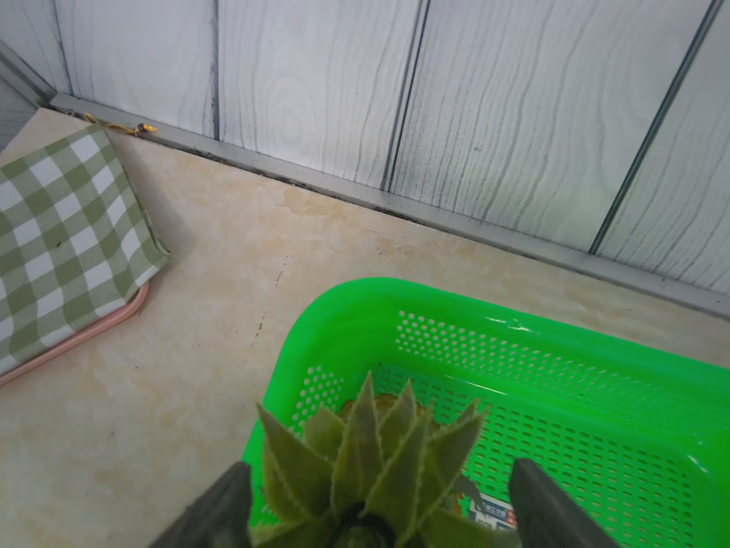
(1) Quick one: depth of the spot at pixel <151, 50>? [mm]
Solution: Approximately 330 mm
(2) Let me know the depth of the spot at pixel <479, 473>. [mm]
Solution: Approximately 237 mm
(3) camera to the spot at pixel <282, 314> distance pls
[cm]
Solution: Approximately 30.9 cm
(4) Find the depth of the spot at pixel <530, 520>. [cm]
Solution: Approximately 7.4 cm
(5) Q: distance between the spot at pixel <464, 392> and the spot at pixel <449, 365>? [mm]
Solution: Approximately 30 mm
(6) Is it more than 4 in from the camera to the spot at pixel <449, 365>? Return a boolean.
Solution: True
